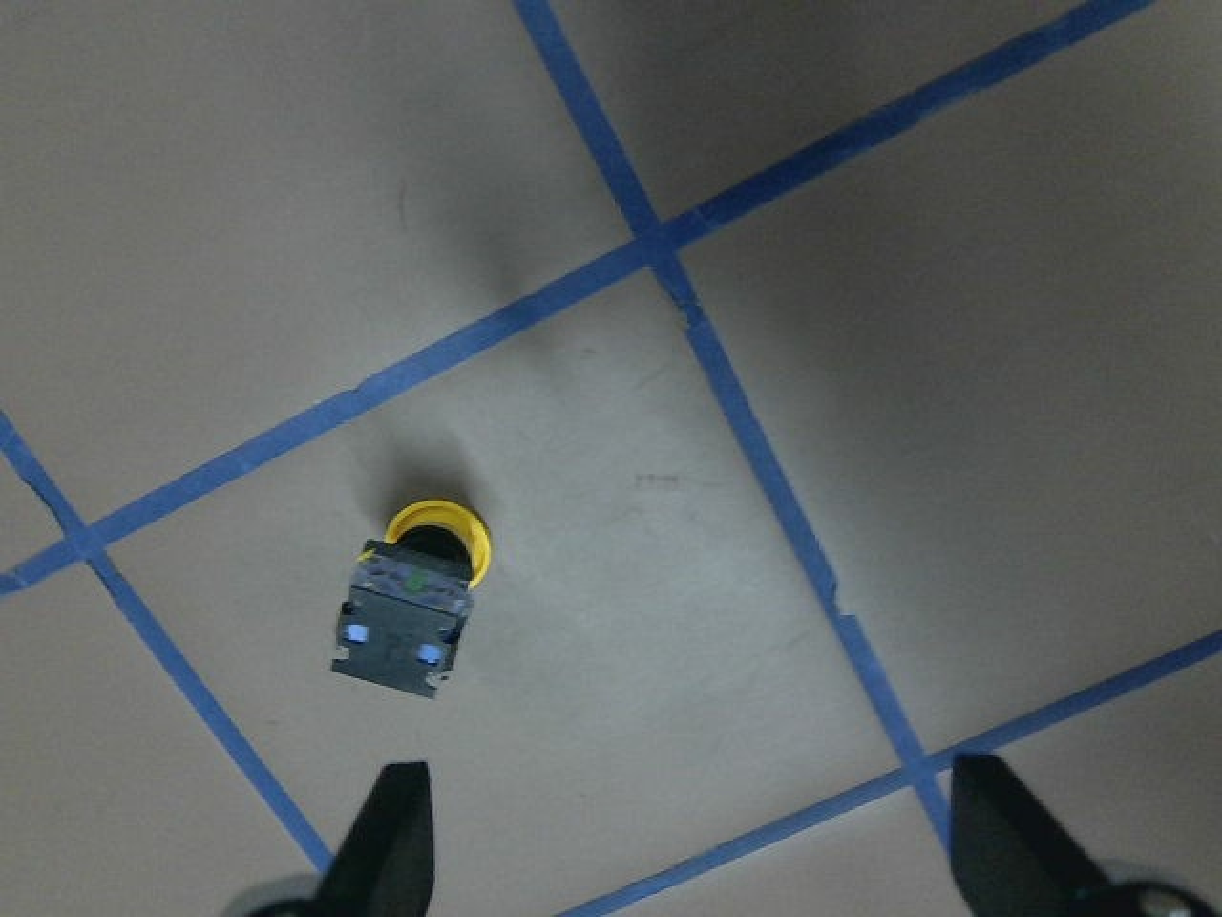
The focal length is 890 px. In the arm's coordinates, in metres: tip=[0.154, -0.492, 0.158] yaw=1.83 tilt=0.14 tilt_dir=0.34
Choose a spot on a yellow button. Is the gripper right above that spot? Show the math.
Yellow button: at (411, 600)
Where the gripper would land: (646, 496)
Gap right in the image ≈ -0.073 m
Gap up in the image ≈ -0.010 m
Image right, in the arm's axes = (cos(yaw), sin(yaw)) = (cos(1.83), sin(1.83)) = (-0.256, 0.967)
Image up, in the arm's axes = (-sin(yaw), cos(yaw)) = (-0.967, -0.256)
Move = gap right × image right + gap up × image up = -0.073 × (-0.256, 0.967) + (-0.010) × (-0.967, -0.256) = (0.028, -0.068) m
New position = tip + move = (0.154, -0.492) + (0.028, -0.068) = (0.182, -0.560) m
Distance to move = √(0.028² + (-0.068)²) = 0.074 m
Lined up (within 0.02 m)? 0.074 ≥ 0.02, so no
